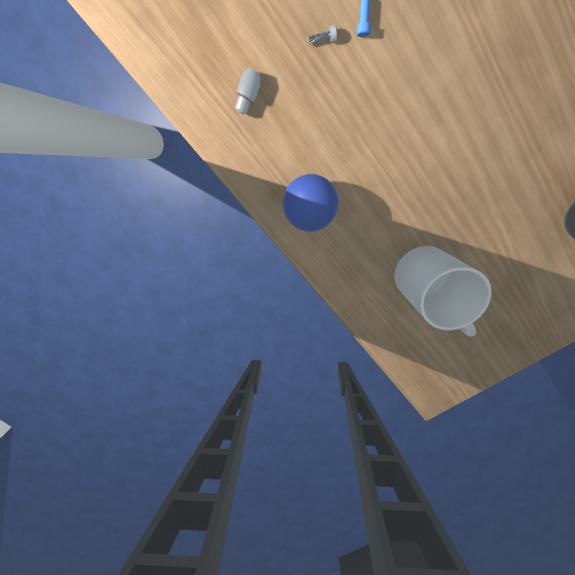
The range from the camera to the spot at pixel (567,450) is one hundred thirty-one centimetres.
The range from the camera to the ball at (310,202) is twenty-eight centimetres.
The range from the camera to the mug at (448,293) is thirty-five centimetres.
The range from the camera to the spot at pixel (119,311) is one hundred six centimetres.
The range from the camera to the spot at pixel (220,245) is ninety-seven centimetres.
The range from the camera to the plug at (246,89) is twenty-seven centimetres.
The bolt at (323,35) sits twenty-seven centimetres from the camera.
